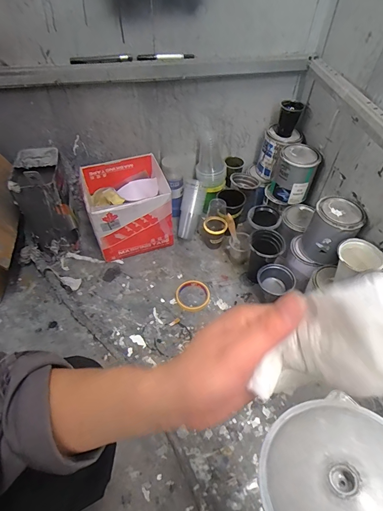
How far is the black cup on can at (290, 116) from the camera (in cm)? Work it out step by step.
Endpoints: (293, 100), (286, 138)
Physical size ≈ 10.8 cm
Apparent size = √((293 − 286)² + (138 − 100)²) = 39 px
Focal length ≈ 320 px
Distance = focal length × physical size ÷ apparent size = 320 × 10.8 ÷ 39 = 88.6 cm
